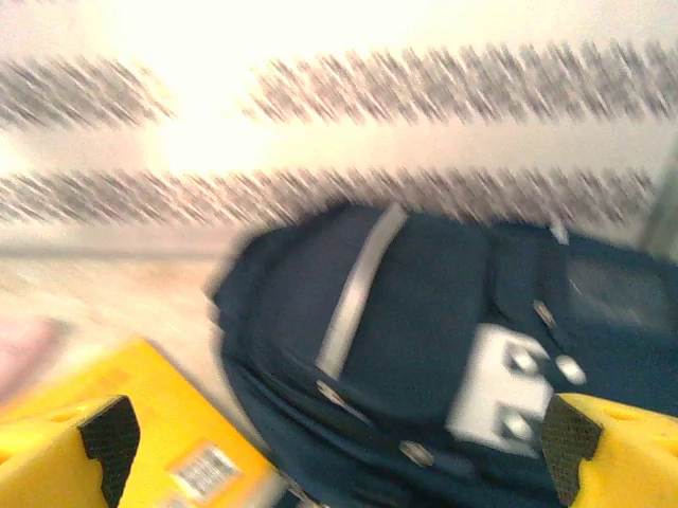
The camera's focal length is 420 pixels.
* **TCP vertical move in camera frame for the yellow book at pixel (194, 463):** down
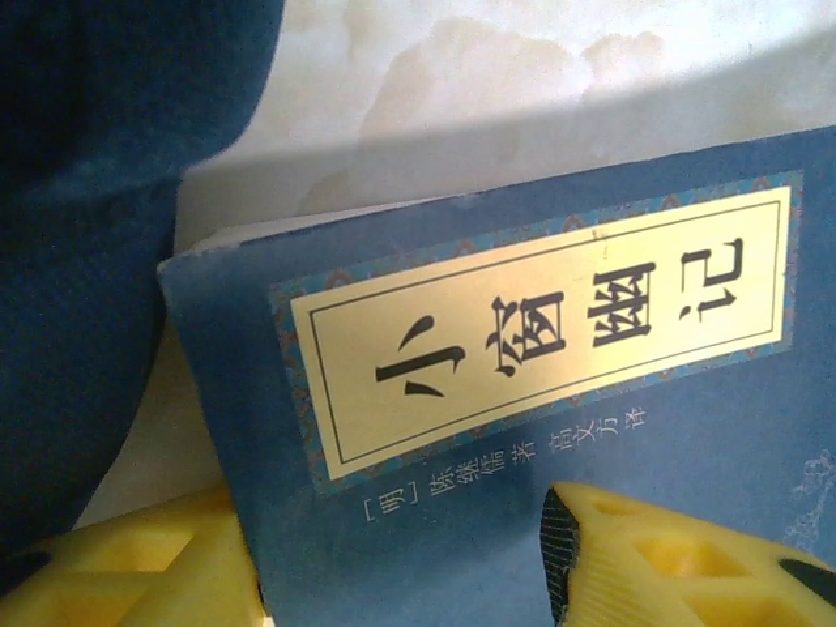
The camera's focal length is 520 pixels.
* **TCP vertical move in camera frame for the yellow title label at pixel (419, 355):** up
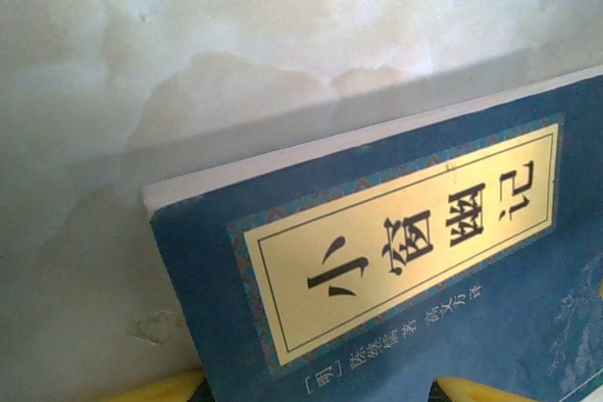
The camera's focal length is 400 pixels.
* **TCP vertical move in camera frame for the yellow title label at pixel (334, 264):** up
